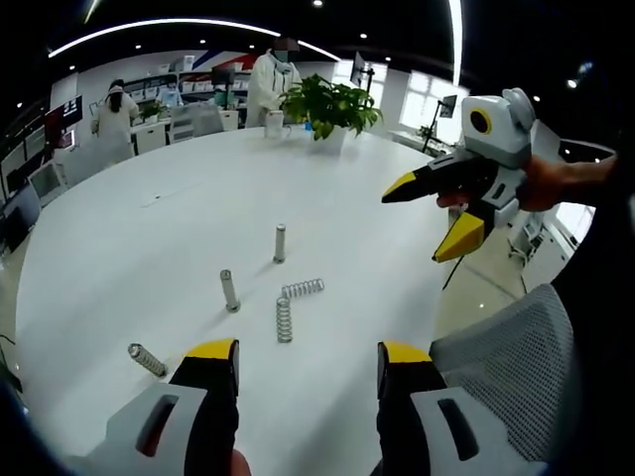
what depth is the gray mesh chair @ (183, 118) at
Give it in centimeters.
195.9 cm
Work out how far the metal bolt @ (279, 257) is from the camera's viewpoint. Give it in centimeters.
28.9 cm
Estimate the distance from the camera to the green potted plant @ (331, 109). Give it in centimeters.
65.0 cm
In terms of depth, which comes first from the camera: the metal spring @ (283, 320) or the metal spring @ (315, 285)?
The metal spring @ (283, 320)
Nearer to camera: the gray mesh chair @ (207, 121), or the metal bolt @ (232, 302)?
The metal bolt
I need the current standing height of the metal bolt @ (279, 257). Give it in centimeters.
5.6 cm
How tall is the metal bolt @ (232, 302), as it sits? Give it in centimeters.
5.8 cm
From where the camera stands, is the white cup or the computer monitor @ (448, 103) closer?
The white cup
